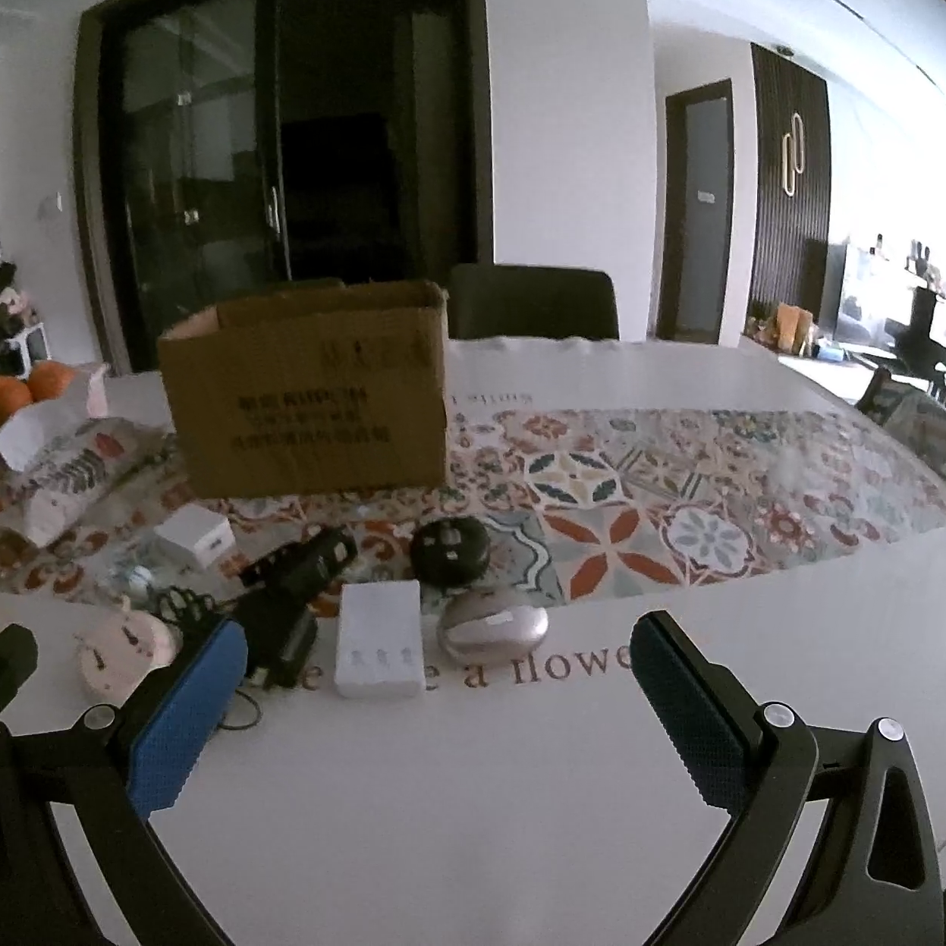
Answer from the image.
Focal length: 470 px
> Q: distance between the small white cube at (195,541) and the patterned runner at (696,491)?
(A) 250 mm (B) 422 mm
(B) 422 mm
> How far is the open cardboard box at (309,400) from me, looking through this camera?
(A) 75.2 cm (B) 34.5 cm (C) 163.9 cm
(B) 34.5 cm
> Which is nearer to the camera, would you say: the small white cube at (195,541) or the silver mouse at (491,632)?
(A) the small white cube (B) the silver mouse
(B) the silver mouse
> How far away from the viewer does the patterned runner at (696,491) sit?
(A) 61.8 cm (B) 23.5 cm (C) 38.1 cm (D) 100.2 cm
(C) 38.1 cm
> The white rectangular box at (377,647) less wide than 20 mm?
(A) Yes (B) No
(B) No
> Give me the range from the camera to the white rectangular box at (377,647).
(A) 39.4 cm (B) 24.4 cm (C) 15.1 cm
(B) 24.4 cm
